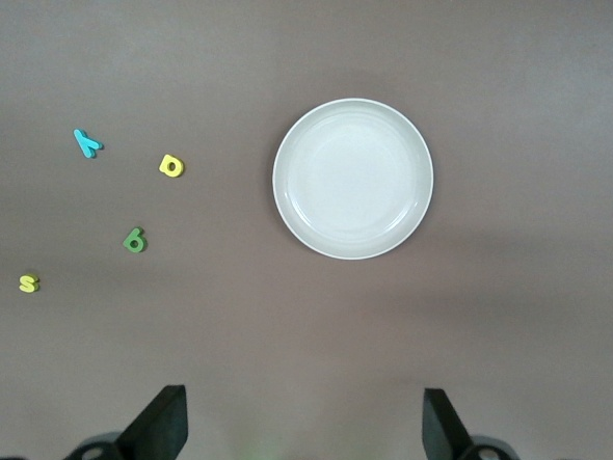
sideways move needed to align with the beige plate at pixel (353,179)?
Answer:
3.8 cm to the right
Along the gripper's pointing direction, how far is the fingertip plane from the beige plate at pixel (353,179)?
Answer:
36.6 cm
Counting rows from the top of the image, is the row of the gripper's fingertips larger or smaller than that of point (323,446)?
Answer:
smaller
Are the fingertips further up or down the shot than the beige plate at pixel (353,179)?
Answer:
down
